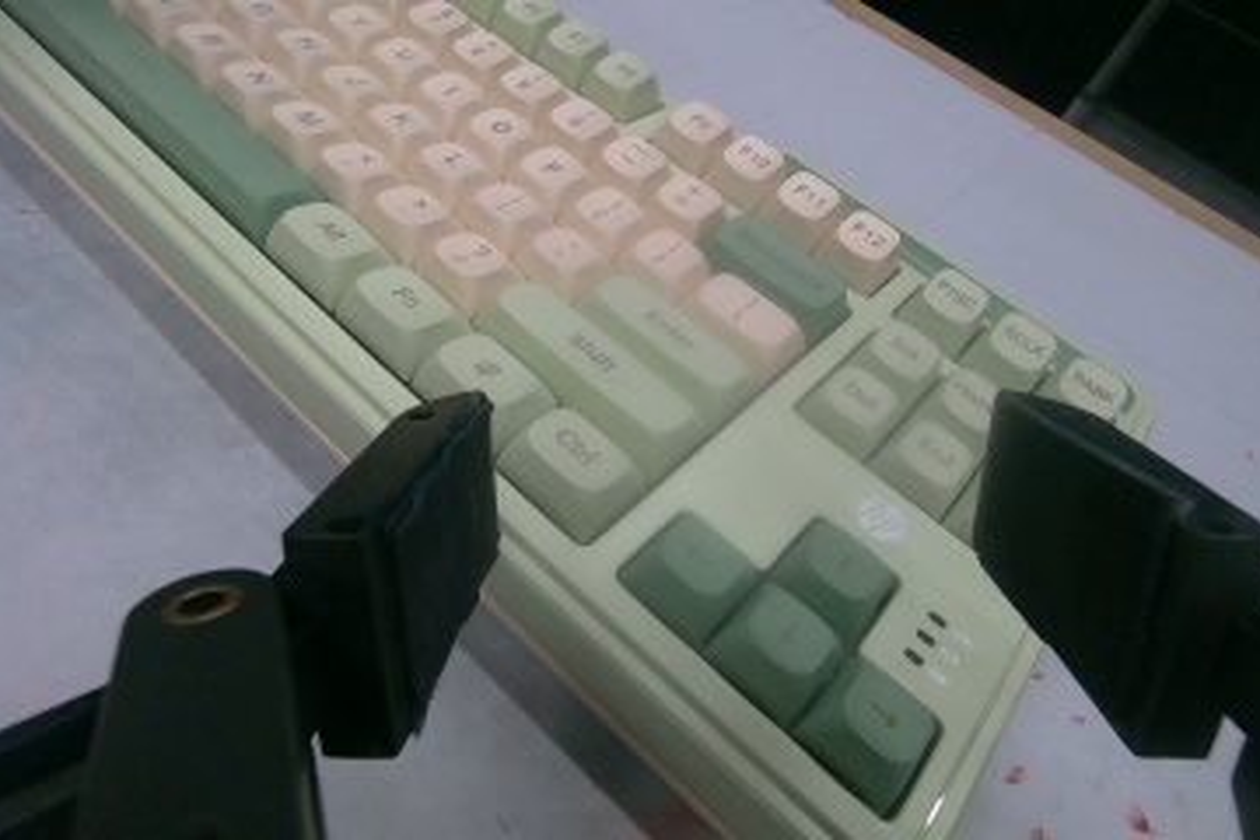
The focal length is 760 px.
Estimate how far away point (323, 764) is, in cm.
11.9
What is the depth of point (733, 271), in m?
0.182
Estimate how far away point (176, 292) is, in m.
0.166
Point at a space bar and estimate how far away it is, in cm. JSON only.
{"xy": [232, 166], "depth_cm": 15.9}
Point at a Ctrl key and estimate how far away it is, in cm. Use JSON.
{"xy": [561, 463], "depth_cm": 13.4}
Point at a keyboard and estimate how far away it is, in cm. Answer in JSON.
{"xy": [414, 183], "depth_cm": 17.7}
